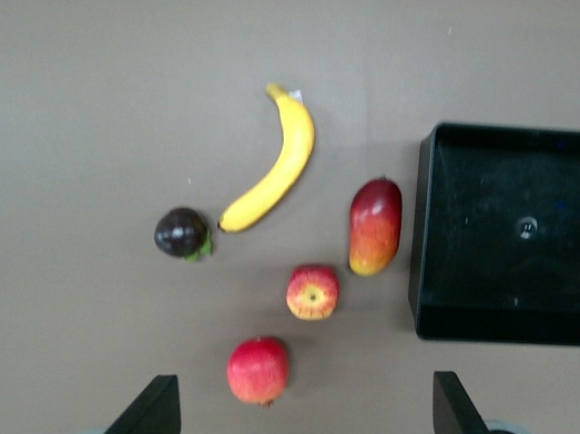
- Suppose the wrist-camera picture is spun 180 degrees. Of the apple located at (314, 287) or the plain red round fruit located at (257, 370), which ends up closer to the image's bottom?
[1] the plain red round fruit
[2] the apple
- 2
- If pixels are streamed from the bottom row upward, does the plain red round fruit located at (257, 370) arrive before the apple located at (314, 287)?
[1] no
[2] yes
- 2
